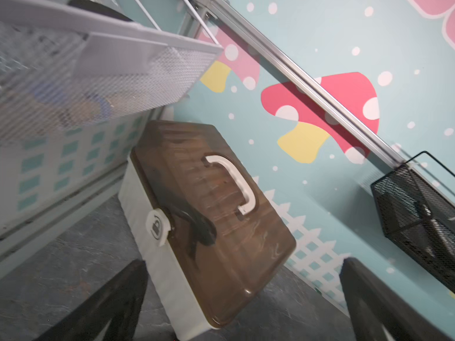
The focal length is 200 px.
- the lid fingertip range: 22.3 cm.
